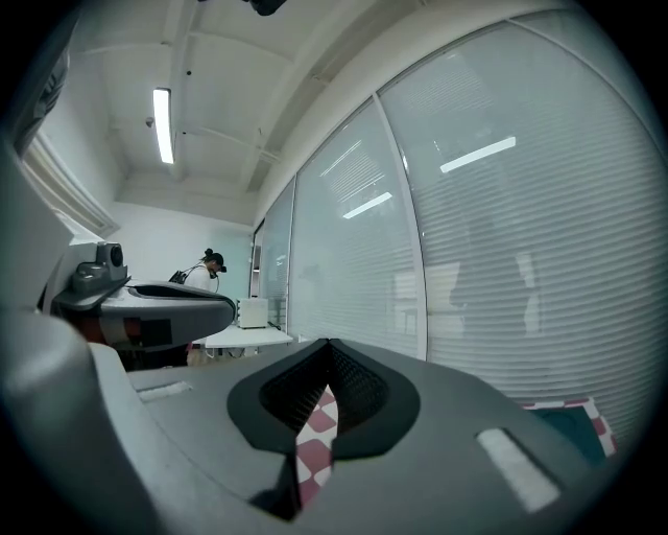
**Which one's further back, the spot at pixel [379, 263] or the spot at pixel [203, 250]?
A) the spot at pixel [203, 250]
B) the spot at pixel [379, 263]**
A)

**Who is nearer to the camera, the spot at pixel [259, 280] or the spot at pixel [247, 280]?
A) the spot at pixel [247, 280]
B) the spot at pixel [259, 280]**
B)

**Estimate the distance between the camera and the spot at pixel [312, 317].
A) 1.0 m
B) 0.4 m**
A)

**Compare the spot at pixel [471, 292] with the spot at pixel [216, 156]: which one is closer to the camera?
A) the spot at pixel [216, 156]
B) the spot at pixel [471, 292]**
B)

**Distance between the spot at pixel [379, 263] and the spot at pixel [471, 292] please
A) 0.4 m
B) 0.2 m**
A)

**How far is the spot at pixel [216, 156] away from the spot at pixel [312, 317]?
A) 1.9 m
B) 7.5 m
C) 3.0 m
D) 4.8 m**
C)

